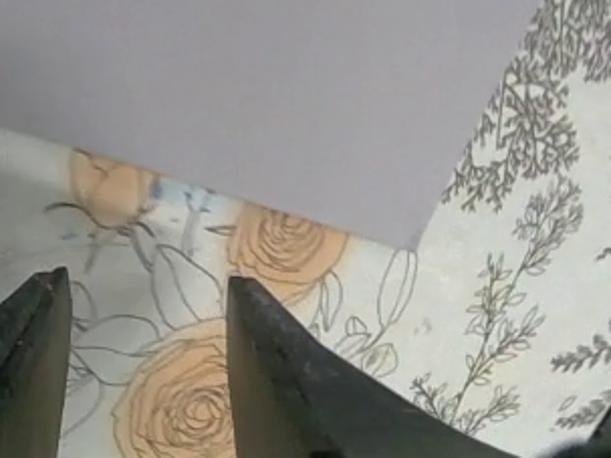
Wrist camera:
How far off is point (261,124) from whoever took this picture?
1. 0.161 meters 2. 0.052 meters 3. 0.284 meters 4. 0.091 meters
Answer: 1
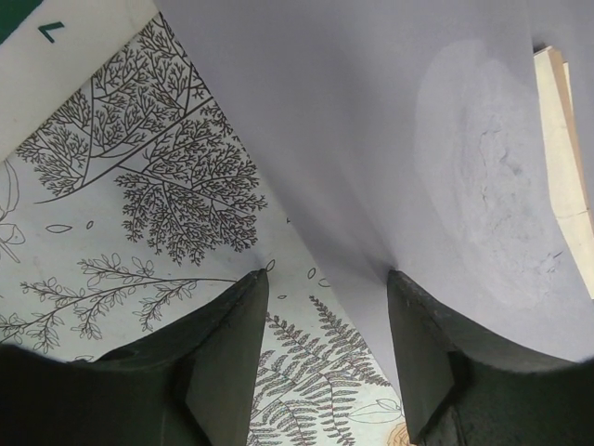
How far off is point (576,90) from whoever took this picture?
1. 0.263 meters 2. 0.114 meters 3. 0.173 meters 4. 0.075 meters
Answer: 2
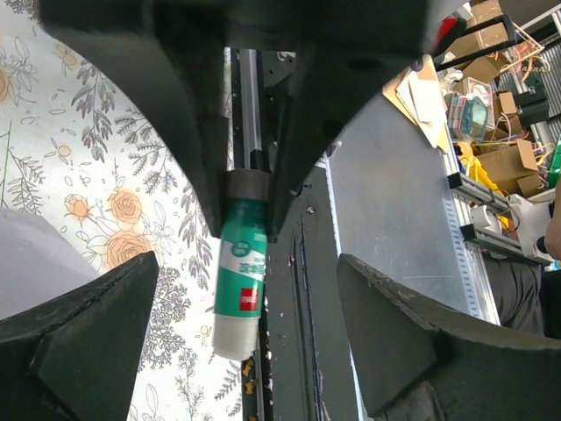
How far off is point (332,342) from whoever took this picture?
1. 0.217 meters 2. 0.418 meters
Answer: 2
